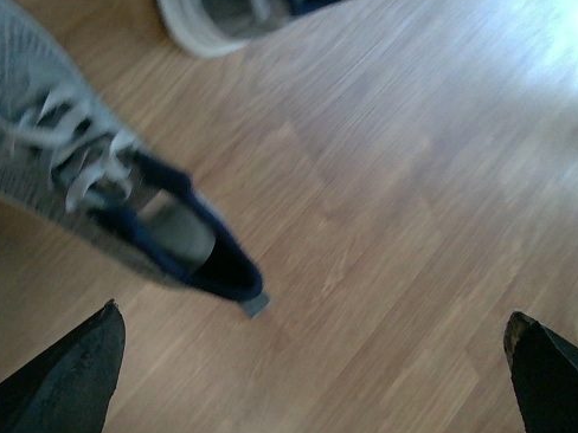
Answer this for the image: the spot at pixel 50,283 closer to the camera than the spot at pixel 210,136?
Yes
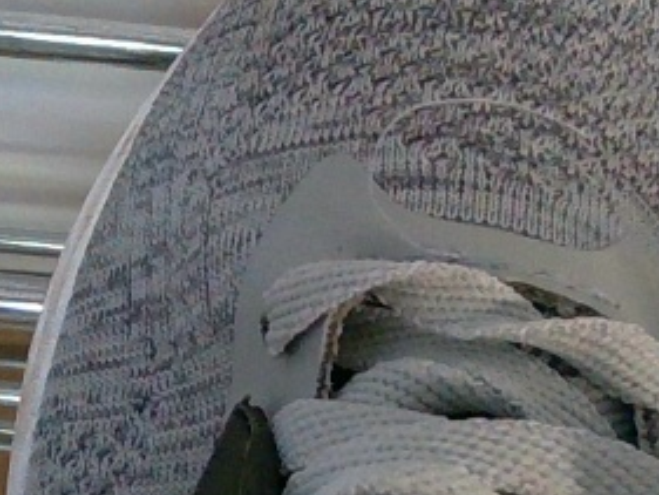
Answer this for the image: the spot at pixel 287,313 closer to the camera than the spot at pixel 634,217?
Yes
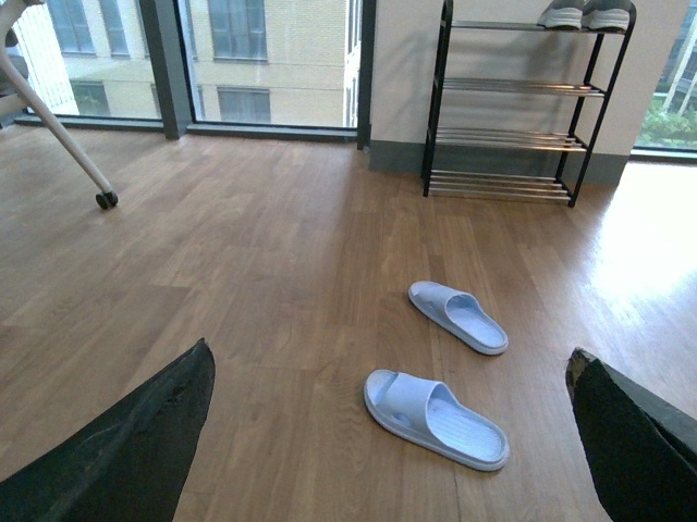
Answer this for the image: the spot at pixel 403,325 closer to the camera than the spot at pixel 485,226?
Yes
